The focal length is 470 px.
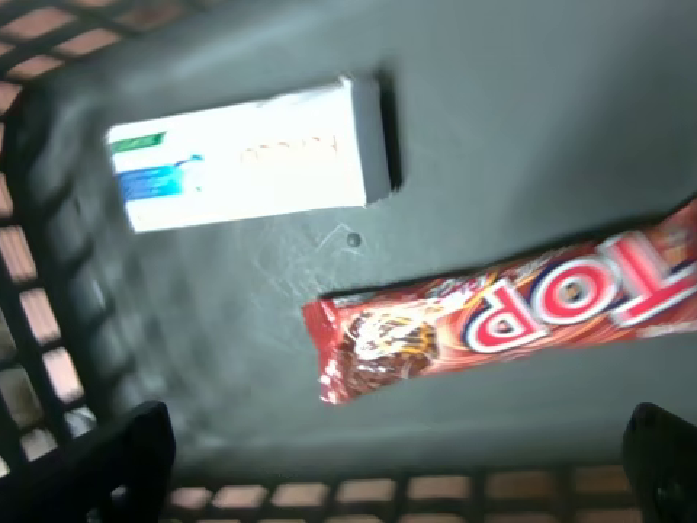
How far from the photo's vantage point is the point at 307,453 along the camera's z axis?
249 mm

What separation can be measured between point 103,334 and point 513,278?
232mm

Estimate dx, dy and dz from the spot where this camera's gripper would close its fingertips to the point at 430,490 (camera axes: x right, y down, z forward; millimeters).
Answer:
(28, 68, 112)

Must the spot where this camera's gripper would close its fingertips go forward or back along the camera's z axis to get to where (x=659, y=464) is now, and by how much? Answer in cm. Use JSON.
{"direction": "back", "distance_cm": 1.7}

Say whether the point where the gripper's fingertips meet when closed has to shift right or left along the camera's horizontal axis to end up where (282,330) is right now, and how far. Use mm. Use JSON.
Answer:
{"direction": "left", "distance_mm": 41}

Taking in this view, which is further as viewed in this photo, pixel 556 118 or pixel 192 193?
pixel 192 193

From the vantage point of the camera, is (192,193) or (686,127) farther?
(192,193)

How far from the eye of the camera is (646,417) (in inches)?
3.27

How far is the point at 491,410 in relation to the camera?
208mm

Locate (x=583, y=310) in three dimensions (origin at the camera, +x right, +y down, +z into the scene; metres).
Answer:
(0.087, 0.018, 0.168)

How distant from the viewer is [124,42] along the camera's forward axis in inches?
8.66

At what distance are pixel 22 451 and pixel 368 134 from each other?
229mm

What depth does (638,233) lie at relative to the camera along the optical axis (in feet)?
0.532

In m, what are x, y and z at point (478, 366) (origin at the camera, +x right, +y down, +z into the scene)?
(0.058, 0.047, 0.205)

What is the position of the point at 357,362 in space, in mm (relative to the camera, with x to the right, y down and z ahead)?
(5, 45, 212)

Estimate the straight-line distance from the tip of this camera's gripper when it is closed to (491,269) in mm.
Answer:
104

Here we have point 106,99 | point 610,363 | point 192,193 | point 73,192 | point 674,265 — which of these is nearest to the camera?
point 674,265

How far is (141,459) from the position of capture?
0.304 feet

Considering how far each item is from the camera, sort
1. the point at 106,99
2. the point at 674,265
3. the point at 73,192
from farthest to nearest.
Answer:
1. the point at 73,192
2. the point at 106,99
3. the point at 674,265

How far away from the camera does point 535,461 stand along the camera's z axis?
0.659ft

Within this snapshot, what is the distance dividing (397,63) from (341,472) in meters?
0.194

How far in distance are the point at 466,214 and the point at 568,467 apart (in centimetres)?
11.6

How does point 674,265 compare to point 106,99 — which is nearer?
point 674,265

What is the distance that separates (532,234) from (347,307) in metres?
0.085

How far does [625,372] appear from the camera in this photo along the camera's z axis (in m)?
0.183

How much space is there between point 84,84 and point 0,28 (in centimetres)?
5.0

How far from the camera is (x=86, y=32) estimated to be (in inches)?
8.16
